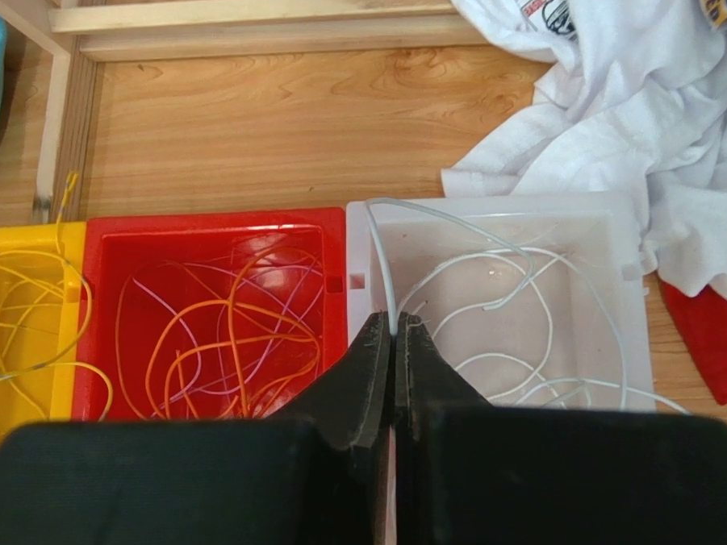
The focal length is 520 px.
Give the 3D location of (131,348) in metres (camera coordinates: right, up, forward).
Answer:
(-0.108, -0.035, 0.248)

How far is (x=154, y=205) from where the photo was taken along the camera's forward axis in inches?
13.02

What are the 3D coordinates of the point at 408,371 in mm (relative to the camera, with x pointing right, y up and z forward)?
(9, -19, 100)

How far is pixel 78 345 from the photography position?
0.236 meters

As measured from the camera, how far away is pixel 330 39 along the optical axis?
0.315 meters

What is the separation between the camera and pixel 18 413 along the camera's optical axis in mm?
309

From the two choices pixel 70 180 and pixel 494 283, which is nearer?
pixel 494 283

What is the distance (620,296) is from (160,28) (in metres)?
0.288

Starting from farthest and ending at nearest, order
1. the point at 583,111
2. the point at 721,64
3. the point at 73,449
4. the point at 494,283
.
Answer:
1. the point at 494,283
2. the point at 583,111
3. the point at 721,64
4. the point at 73,449

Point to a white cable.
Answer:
(379,246)

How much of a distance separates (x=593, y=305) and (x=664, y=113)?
9.0 centimetres

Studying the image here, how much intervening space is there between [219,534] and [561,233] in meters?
0.231

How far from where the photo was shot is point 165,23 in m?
0.301

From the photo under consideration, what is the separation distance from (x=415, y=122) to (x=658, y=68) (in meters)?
0.135

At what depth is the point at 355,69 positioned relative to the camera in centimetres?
32.2

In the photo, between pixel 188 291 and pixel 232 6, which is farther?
pixel 232 6

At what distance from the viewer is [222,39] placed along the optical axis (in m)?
0.320

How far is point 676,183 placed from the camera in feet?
0.772
